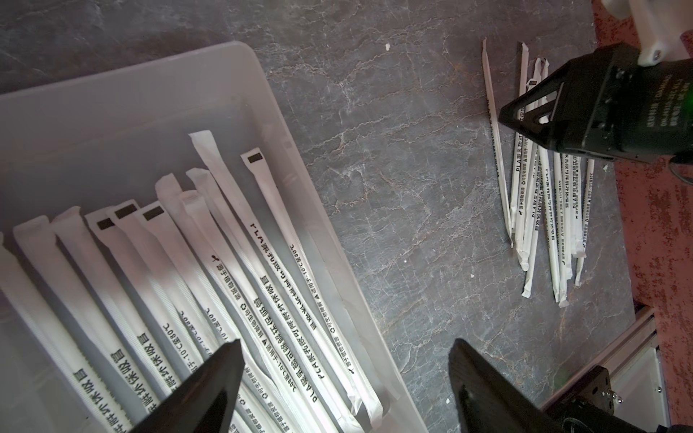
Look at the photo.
In the hand cam, gripper up or down to aim squarely at the translucent storage box @ (95, 134)?
up
How far is it, along the gripper's heading, from the fingertips to the translucent storage box @ (95, 134) in centimetres?
9.4
Left or right: which way must the jaws travel to line up with the translucent storage box @ (95, 134)?
left
